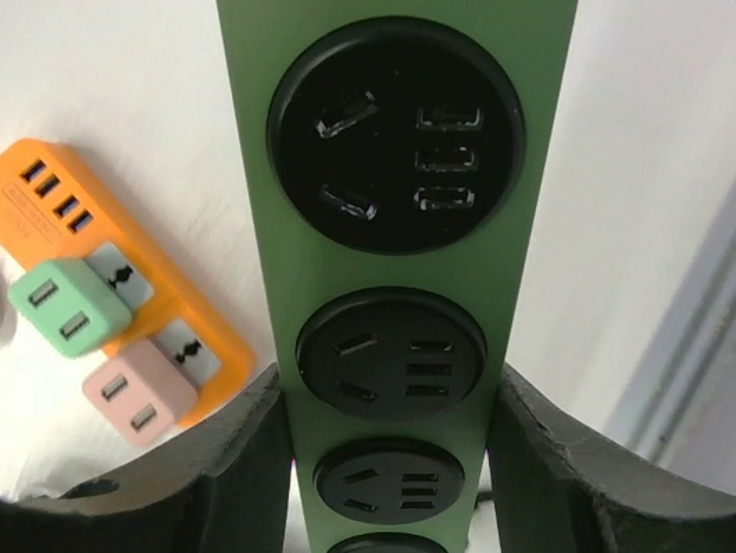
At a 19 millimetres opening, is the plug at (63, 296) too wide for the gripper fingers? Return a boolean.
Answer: true
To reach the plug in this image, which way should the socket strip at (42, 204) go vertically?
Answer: down
